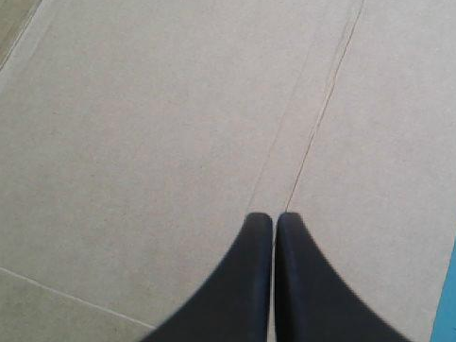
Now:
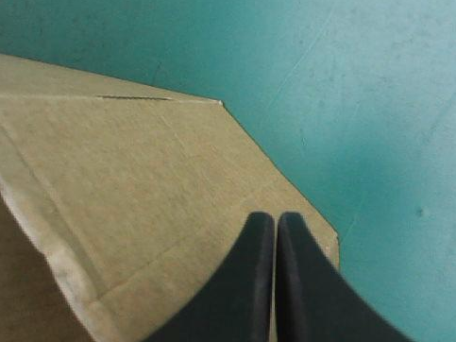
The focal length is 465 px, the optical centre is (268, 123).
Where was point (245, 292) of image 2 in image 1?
on the gripper
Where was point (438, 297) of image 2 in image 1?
[368, 57]
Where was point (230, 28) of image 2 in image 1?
out of view
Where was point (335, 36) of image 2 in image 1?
out of view
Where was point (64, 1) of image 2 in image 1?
out of view
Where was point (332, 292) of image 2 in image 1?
on the gripper
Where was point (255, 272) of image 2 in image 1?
on the gripper
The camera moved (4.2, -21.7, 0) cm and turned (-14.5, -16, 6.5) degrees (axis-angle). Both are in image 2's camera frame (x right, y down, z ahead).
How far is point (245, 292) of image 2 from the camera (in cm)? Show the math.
In image 1: it moves with the camera, so can't triangulate
Estimated depth ≈ 8.1 cm
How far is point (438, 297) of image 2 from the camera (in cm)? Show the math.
In image 1: (368, 57)
Lens distortion: small
Without the rotation = (368, 57) rotated by (14.5, 16, -6.5) degrees = (514, -108)
Shift in y = -108 - 297 = -405 px
Pixels from centre = -108 - 123 = -231 px
Depth = (focal length · move down - pixels from centre · move ahead) / shift = (465 · (-21.7) - (-231) · 0) / (-405) = (-10090.5 - 0) / (-405) = -10090.5 / (-405) = 24.9 cm
